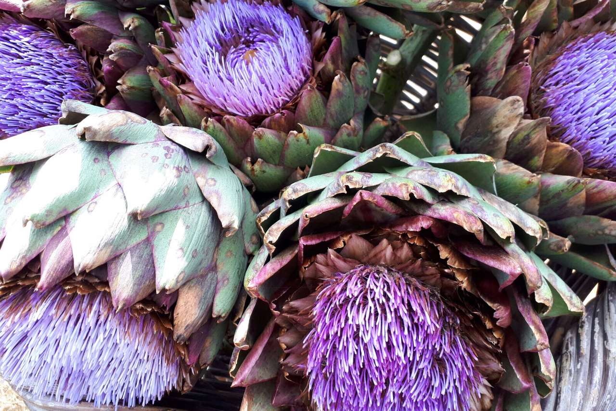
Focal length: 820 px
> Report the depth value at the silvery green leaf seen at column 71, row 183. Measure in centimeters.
33.8 centimeters
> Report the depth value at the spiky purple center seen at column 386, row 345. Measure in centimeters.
35.2 centimeters
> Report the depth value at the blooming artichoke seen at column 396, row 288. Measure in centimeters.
34.8 centimeters
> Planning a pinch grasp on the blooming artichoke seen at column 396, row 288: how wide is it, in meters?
0.136 meters
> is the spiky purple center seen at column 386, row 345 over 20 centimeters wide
No
